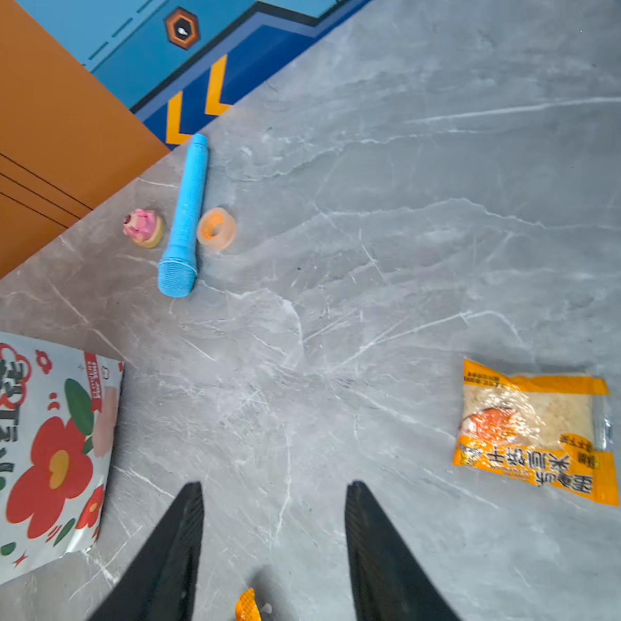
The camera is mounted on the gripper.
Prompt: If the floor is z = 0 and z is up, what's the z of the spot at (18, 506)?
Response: 139 millimetres

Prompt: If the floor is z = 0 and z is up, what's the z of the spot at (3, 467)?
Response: 166 millimetres

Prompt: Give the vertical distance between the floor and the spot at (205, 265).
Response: 0 millimetres

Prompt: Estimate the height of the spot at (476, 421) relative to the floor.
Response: 22 millimetres

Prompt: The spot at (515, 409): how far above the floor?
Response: 27 millimetres

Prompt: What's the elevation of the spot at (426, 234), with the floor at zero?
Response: 0 millimetres

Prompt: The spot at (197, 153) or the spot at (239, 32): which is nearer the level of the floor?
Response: The spot at (197, 153)

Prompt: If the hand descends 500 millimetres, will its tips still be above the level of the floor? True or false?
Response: False

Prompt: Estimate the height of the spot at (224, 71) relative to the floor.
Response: 34 millimetres

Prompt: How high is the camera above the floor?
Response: 329 millimetres

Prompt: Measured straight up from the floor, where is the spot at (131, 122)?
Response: 61 millimetres

